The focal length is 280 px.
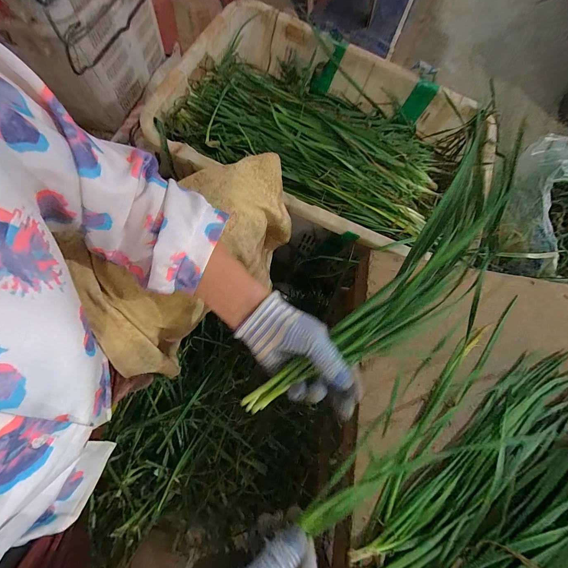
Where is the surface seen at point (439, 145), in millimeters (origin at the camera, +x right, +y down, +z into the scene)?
(423, -377, 766)

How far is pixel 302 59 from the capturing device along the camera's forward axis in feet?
2.26

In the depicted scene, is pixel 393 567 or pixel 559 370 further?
pixel 559 370

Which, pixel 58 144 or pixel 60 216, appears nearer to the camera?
pixel 58 144

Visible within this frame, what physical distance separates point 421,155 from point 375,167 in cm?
20.8

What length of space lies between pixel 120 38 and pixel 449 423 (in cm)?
125.3

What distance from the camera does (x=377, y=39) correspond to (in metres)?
1.27

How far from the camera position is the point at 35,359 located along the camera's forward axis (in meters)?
0.20

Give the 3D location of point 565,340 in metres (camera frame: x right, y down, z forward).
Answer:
(0.424, 0.084, 0.433)

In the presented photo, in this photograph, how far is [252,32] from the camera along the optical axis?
0.69 meters

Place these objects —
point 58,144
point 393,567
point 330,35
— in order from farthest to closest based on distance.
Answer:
point 330,35, point 393,567, point 58,144

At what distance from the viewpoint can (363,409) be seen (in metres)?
0.37

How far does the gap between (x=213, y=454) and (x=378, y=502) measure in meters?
0.33

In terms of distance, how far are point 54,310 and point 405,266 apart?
31.4 centimetres

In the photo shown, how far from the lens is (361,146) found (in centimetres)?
60.1

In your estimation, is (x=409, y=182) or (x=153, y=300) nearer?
(x=153, y=300)

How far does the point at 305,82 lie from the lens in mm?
718

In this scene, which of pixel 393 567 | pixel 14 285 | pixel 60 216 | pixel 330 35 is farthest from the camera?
pixel 330 35

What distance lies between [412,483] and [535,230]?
52.7 centimetres

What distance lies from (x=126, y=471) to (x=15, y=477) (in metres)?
0.45

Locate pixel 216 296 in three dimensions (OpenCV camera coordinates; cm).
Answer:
(-7.6, 1.4, 31.5)

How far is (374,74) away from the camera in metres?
0.68

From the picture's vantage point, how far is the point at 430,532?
0.32 meters
